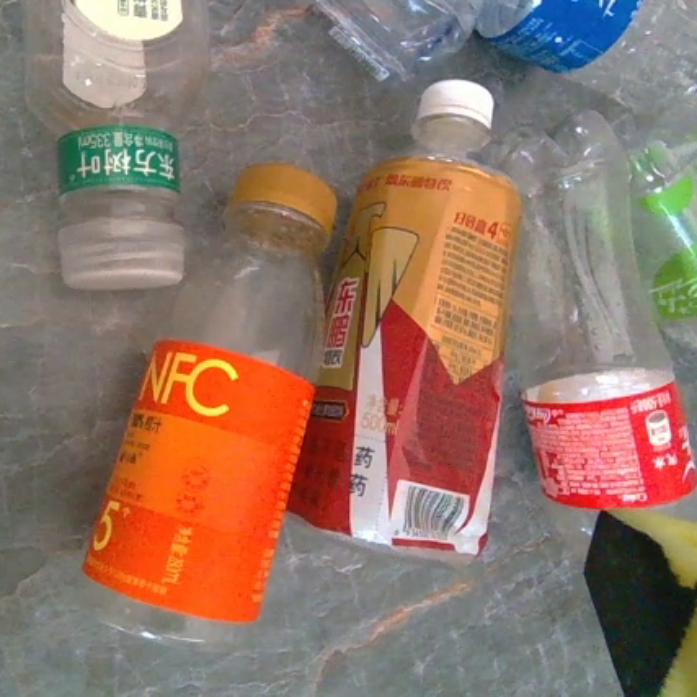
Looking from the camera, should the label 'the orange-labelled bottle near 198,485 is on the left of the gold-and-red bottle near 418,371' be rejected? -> No.
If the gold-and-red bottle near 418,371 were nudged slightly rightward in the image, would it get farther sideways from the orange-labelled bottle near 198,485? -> Yes.
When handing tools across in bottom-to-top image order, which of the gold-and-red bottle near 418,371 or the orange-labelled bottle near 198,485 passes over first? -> The orange-labelled bottle.
